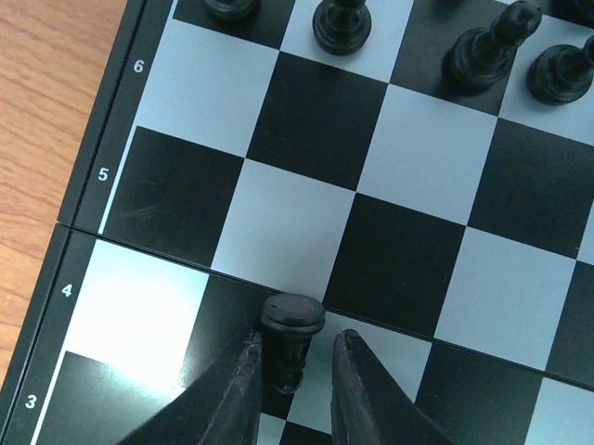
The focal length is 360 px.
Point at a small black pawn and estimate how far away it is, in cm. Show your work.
Pixel: (561, 73)
Endpoints: (556, 45), (570, 101)
Size in the image = √((570 - 556)² + (101 - 45)²) = 58 px
Actual size ≈ 1.5 cm
Depth = focal length × actual size / size in the image = 360 × 1.5 / 58 = 9.3 cm
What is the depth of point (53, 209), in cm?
11.5
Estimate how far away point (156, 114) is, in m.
0.100
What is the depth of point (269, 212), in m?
0.099
